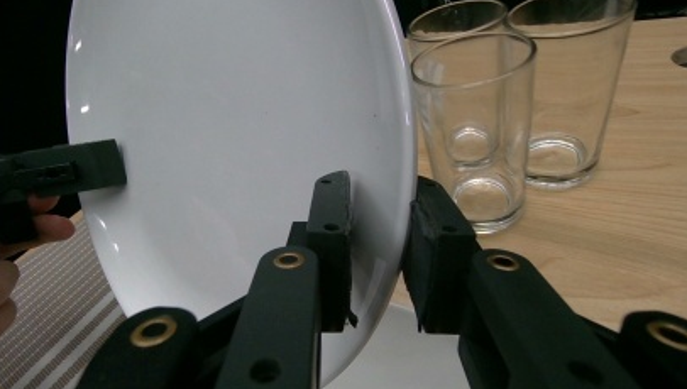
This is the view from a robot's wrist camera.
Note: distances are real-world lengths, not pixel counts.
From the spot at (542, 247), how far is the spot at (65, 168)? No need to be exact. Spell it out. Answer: Twenty-six centimetres
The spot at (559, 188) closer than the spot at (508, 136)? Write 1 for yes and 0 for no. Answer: 0
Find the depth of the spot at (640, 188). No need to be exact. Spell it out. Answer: Twenty-three centimetres
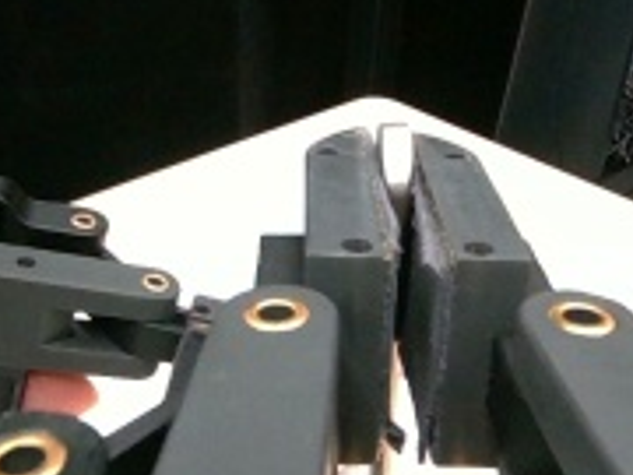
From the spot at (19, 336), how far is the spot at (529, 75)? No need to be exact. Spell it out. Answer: One hundred forty-nine centimetres
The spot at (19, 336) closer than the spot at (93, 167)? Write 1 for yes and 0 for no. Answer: 1
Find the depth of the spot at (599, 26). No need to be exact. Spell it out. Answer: One hundred forty-four centimetres
